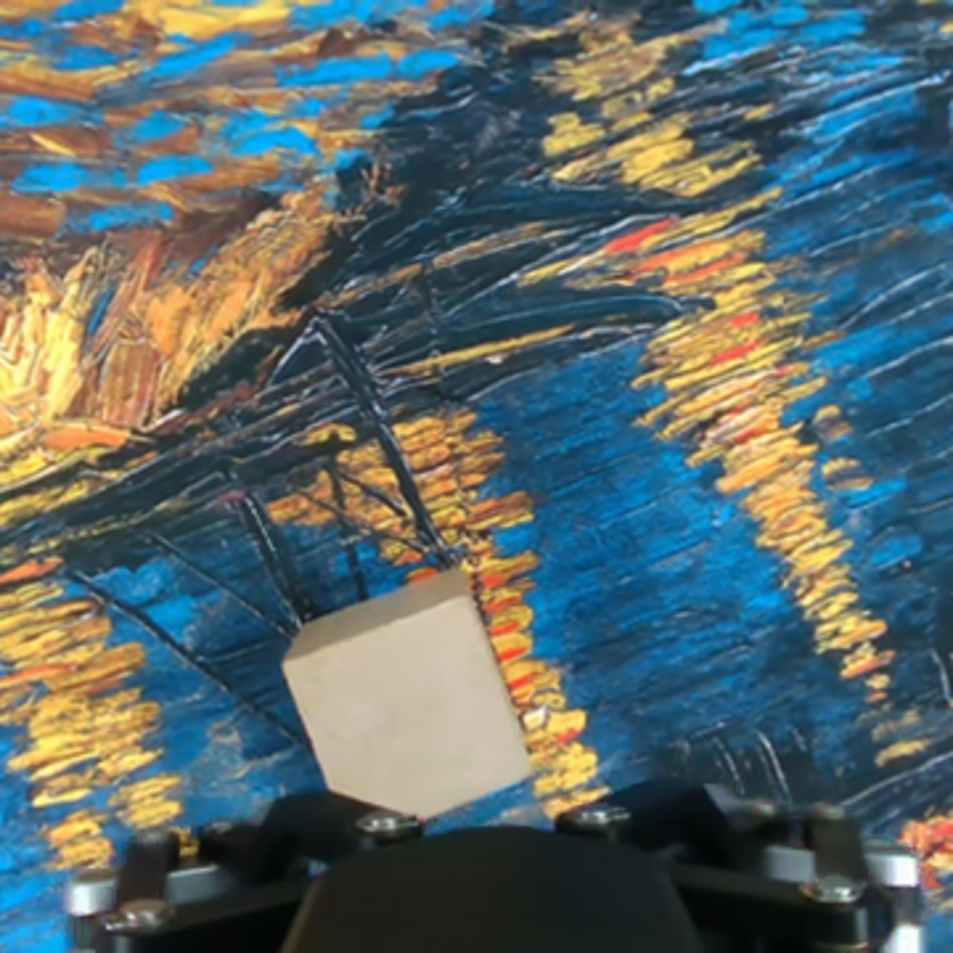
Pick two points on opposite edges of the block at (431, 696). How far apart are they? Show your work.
Physical size: about 6.0 cm
Edge pixels: (311, 741), (499, 671)
Apparent size = sqrt((499 - 311)^2 + (741 - 671)^2) = 201 px
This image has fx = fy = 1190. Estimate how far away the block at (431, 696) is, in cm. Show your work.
Distance from the camera = focal length * physical size / apparent size = 1190 * 6.0 / 201 = 35.5 cm
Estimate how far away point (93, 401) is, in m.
0.399
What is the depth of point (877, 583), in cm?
42.1
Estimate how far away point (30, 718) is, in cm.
40.8
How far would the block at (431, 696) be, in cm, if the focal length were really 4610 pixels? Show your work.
Distance from the camera = focal length * physical size / apparent size = 4610 * 6.0 / 201 = 137.6 cm
